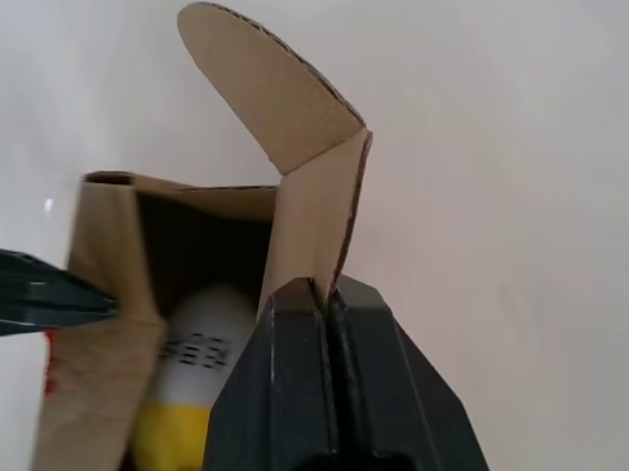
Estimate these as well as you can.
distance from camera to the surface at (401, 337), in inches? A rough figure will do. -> 3 inches.
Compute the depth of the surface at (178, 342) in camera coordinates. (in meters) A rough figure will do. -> 0.17 meters.
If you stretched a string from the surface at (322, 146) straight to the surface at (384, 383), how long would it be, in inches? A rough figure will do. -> 2 inches.
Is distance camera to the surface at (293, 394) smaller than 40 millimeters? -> No.
